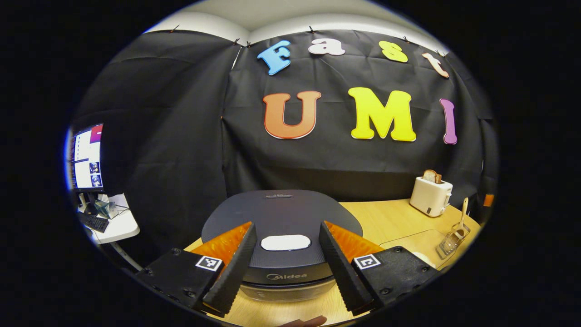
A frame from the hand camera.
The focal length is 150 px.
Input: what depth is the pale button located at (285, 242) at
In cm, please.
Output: 13.0
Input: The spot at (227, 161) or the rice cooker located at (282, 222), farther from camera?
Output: spot at (227, 161)
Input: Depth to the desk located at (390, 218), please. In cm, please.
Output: 41.6
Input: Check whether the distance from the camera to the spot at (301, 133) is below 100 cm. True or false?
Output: true
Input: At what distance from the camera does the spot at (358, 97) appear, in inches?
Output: 21.4
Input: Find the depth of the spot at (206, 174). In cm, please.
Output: 71.9
